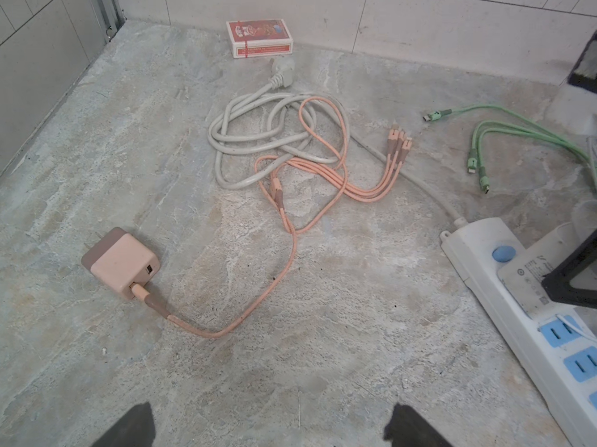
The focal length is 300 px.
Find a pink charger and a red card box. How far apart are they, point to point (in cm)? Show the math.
Pink charger: pixel (122, 264), depth ≈ 24.5 cm
Red card box: pixel (259, 36), depth ≈ 43.7 cm
Offset across the image ≈ 31.6 cm
Depth offset = 43.7 - 24.5 = 19.2 cm
Straight-line distance = √(offset across the image² + depth offset²) = √(31.6² + 19.2²) = 37.0 cm
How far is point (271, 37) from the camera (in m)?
0.437
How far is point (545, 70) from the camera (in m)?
0.470
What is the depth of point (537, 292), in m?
0.232
